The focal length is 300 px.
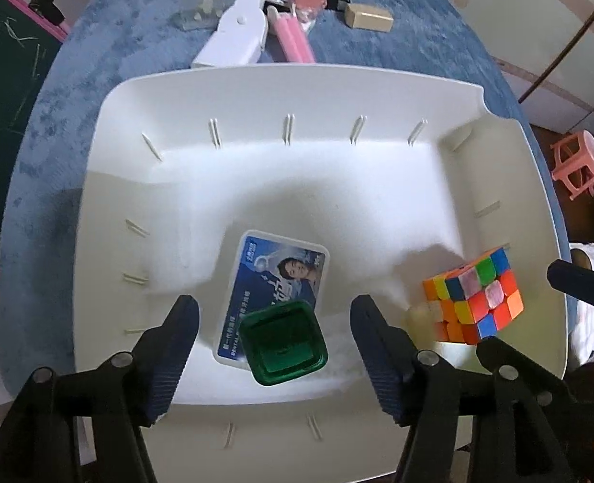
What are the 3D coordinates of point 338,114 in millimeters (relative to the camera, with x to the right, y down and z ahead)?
(33, -97, 211)

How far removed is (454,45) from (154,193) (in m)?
0.441

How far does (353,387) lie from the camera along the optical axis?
20.0 centimetres

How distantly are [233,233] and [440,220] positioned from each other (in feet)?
0.581

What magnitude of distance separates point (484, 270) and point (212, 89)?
0.220 metres

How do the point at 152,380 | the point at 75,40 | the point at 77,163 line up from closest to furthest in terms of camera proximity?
the point at 152,380 < the point at 77,163 < the point at 75,40

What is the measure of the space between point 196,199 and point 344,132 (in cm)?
13.3

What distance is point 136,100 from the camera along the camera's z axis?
0.516ft

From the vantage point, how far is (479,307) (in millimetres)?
168

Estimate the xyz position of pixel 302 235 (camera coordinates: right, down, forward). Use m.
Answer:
(0.004, -0.005, 0.223)

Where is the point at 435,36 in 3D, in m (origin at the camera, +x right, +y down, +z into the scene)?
(0.209, -0.290, 0.314)

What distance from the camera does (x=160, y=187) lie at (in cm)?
21.8

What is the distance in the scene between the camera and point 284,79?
0.554ft

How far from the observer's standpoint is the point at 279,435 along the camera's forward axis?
168mm

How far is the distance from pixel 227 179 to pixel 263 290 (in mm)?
99

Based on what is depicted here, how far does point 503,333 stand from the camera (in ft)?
0.677

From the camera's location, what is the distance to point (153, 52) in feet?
0.831

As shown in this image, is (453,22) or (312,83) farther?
(453,22)

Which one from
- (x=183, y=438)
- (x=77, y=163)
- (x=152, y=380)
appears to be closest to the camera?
(x=152, y=380)

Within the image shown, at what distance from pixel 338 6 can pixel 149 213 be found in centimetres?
34.4

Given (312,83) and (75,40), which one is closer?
(312,83)

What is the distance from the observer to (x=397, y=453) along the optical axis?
13.0 cm

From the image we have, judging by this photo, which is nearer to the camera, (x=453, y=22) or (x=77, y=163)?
(x=77, y=163)
